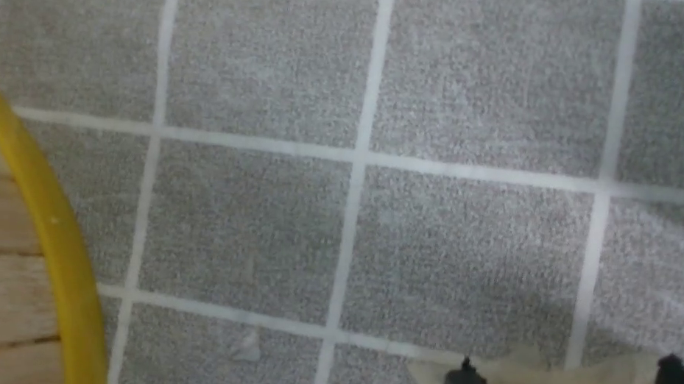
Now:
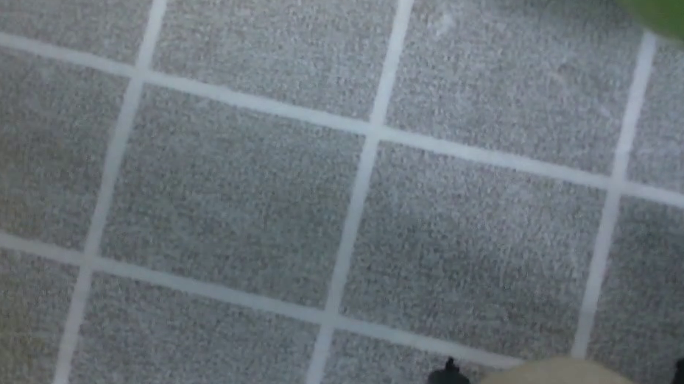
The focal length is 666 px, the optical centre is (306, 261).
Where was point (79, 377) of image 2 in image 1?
[155, 229]
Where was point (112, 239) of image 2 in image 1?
[171, 108]
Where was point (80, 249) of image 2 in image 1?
[150, 120]
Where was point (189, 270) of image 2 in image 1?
[237, 126]
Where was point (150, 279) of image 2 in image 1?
[205, 139]
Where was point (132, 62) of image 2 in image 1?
out of view
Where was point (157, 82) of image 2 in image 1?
out of view
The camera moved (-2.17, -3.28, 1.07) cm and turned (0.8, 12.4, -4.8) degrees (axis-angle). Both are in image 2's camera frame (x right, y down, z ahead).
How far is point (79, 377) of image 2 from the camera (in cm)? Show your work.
Match in image 1: (155, 229)
Lens distortion: small
With the camera's turn undone = (155, 229) rotated by (-0.8, -12.4, 4.8) degrees = (-3, 216)
Parallax in y = 216 - 377 = -161 px
Pixels from centre = 216 - 261 = -45 px
Depth = (focal length × move down - pixels from centre × move ahead) / parallax = (666 × (-3.28) - (-45) × 1.07) / (-161) = (-2184.48 - (-48.15)) / (-161) = -2136.33 / (-161) = 13.3 cm
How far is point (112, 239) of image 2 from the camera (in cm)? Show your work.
Match in image 1: (171, 108)
Lens distortion: small
With the camera's turn undone = (171, 108) rotated by (-0.8, -12.4, 4.8) degrees = (27, 90)
Parallax in y = 90 - 239 = -149 px
Pixels from centre = 90 - 261 = -171 px
Depth = (focal length × move down - pixels from centre × move ahead) / parallax = (666 × (-3.28) - (-171) × 1.07) / (-149) = (-2184.48 - (-182.97)) / (-149) = -2001.51 / (-149) = 13.4 cm
